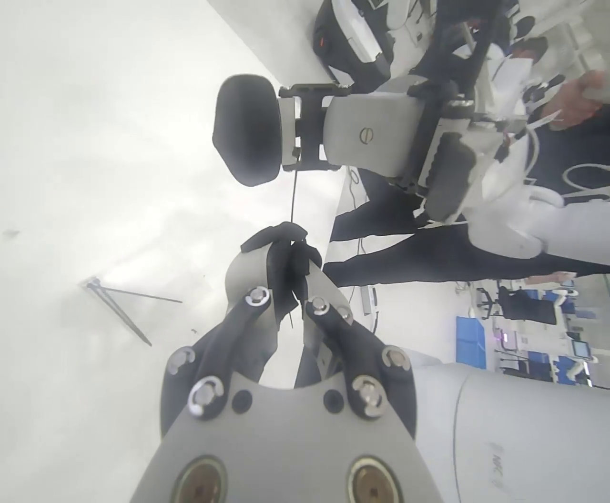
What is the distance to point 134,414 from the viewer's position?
24.7 centimetres

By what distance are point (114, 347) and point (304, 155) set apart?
29.4 centimetres

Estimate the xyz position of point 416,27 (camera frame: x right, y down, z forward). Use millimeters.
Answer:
(1872, -3382, 3235)

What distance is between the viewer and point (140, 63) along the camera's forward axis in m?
0.301

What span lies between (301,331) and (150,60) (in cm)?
50.2

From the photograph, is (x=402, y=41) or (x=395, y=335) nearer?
(x=395, y=335)

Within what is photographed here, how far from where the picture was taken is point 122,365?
24.6 cm

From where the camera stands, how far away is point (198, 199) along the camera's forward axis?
12.88 inches

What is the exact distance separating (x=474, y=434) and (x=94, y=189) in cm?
53.9

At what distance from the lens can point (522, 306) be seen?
3.361m

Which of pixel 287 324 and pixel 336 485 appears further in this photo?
pixel 287 324

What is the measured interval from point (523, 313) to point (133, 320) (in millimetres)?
4977

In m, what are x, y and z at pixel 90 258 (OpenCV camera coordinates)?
(-0.231, 0.010, 0.242)

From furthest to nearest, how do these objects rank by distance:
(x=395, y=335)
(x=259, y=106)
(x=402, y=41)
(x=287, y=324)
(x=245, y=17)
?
(x=402, y=41) > (x=395, y=335) > (x=245, y=17) > (x=287, y=324) > (x=259, y=106)

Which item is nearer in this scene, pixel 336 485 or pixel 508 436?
pixel 336 485

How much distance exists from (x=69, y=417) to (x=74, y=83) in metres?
0.372

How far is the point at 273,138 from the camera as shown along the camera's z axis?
0.133 meters

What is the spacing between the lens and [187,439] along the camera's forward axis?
0.170 ft

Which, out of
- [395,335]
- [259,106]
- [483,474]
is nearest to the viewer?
[259,106]

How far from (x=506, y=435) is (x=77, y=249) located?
526mm

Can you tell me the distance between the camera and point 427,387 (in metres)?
0.319

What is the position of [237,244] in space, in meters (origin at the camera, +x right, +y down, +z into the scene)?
(-0.094, -0.009, 0.356)

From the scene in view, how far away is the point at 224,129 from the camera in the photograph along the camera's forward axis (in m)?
0.123
